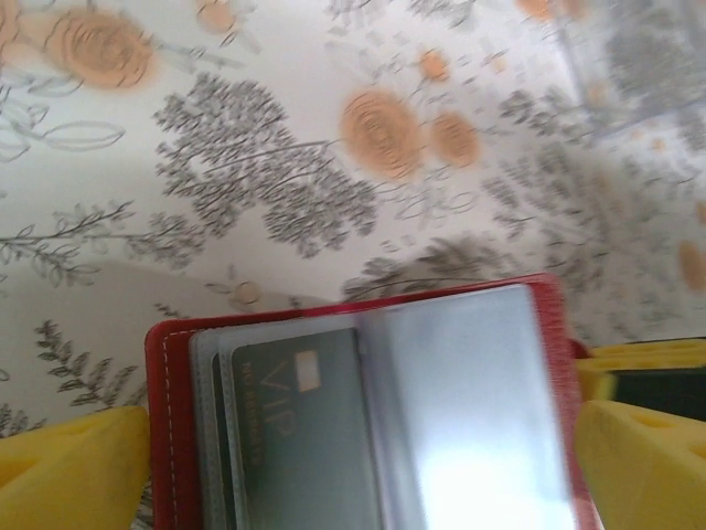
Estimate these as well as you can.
**Question:** If the camera wanted to lean toward the wallet at pixel [469, 389], which way would it lean, left or right?
**Answer:** right

**Question:** Where, right or left, would the wallet at pixel [469, 389] be in a top-bottom flipped copy of the picture?
**Answer:** right

**Question:** With y pointing up, when moving the mouse from the wallet at pixel [469, 389] to the line-drawn rose at pixel [378, 126], is the vertical offset positive or negative?
**Answer:** positive

